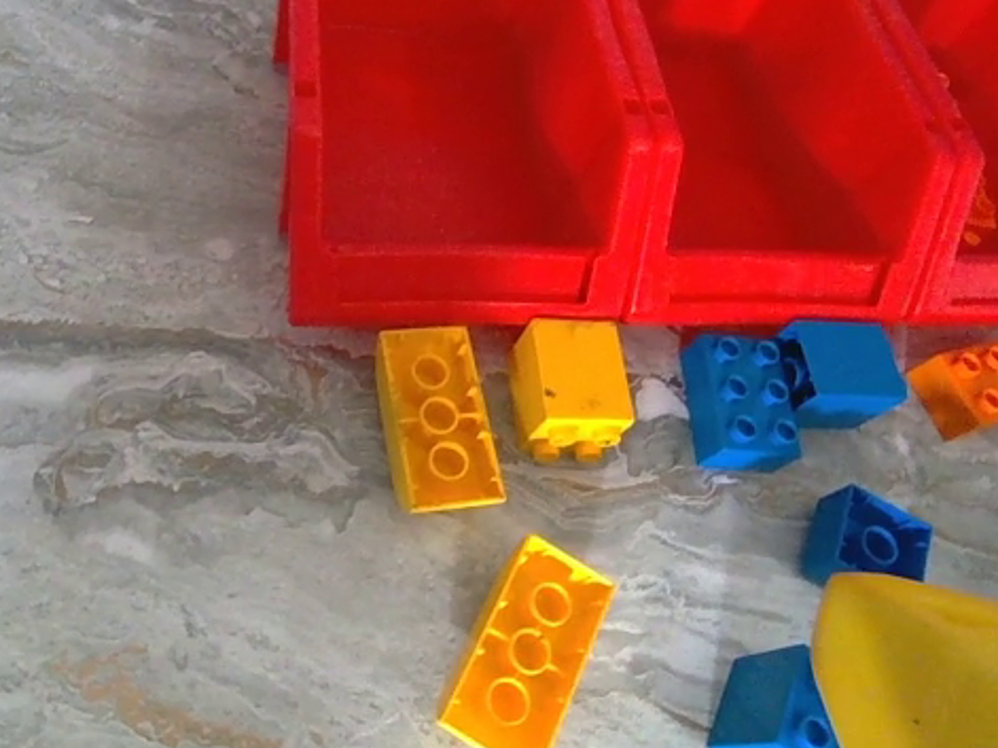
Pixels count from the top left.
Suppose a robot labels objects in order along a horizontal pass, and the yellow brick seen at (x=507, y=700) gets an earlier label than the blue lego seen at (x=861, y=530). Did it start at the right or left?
left

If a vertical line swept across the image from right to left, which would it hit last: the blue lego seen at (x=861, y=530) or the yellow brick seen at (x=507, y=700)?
the yellow brick

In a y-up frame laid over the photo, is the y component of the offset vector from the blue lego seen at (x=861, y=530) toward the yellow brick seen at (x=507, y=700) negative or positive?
negative

